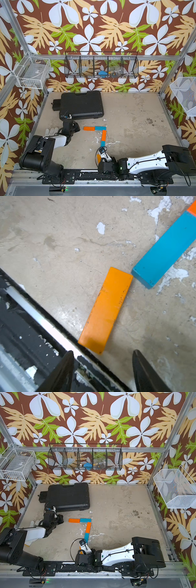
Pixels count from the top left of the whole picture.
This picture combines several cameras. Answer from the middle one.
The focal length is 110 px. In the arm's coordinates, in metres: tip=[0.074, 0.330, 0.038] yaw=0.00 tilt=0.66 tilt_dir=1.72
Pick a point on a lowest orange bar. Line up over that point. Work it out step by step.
Lowest orange bar: at (106, 309)
Spot straight below the gripper: (105, 350)
Gap right in the picture ≈ 0.001 m
Gap up in the picture ≈ 0.039 m
Picture right, in the arm's axes = (cos(yaw), sin(yaw)) = (cos(0.00), sin(0.00)) = (1.000, 0.000)
Picture up, in the arm's axes = (-sin(yaw), cos(yaw)) = (0.000, 1.000)
Move = gap right * picture right + gap up * picture up = 0.001 * (1.000, 0.000) + 0.039 * (0.000, 1.000) = (0.001, 0.039) m
New position = tip + move = (0.074, 0.330) + (0.001, 0.039) = (0.075, 0.369) m
Length of the move = sqrt(0.001^2 + 0.039^2) = 0.039 m
Lined up before the move (within 0.02 m)? 0.039 >= 0.02, so no
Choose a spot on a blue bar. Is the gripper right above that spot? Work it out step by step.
Blue bar: at (169, 249)
Spot straight below the gripper: (105, 350)
Gap right in the picture ≈ 0.071 m
Gap up in the picture ≈ 0.101 m
Picture right, in the arm's axes = (cos(yaw), sin(yaw)) = (cos(0.00), sin(0.00)) = (1.000, 0.000)
Picture up, in the arm's axes = (-sin(yaw), cos(yaw)) = (0.000, 1.000)
Move = gap right * picture right + gap up * picture up = 0.071 * (1.000, 0.000) + 0.101 * (0.000, 1.000) = (0.071, 0.101) m
New position = tip + move = (0.074, 0.330) + (0.071, 0.101) = (0.145, 0.431) m
Length of the move = sqrt(0.071^2 + 0.101^2) = 0.123 m
Lined up (within 0.02 m)? 0.123 >= 0.02, so no
